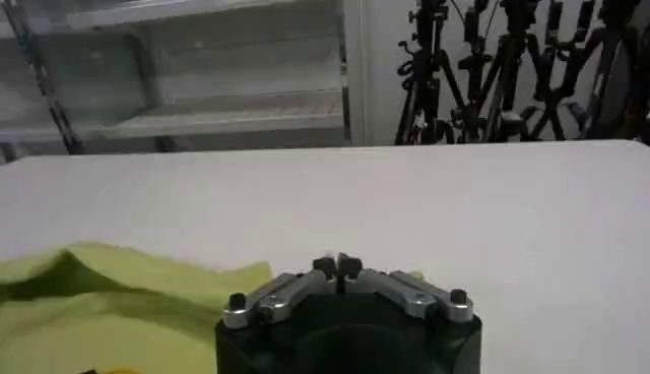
Which is farther away in this picture, point [215, 192] or point [206, 143]? point [206, 143]
I'd like the distance from the camera to point [121, 39]. [cm] No need to be exact. Don't use digits. one hundred thirty-three centimetres
Depth reading at point [634, 145] (cm)? No need to be exact. Don't use digits. fifty centimetres
Given 45 centimetres, is point [265, 121] nearer the camera than that? Answer yes or no. no
Find the distance between point [474, 40] and the camera. [cm] No need to be exact. Don't use digits. one hundred centimetres
Give me the range from the camera to point [510, 108]. [cm] No need to be exact. Don't use digits. one hundred twelve centimetres
Estimate the real-world distance between point [510, 108] and point [206, 143]. [cm] No need to be exact. Don't use digits. one hundred twenty-six centimetres
Straight-line distance, point [634, 145] to point [121, 39] (cm)? No need to be exact. Don't use digits. one hundred sixty-three centimetres
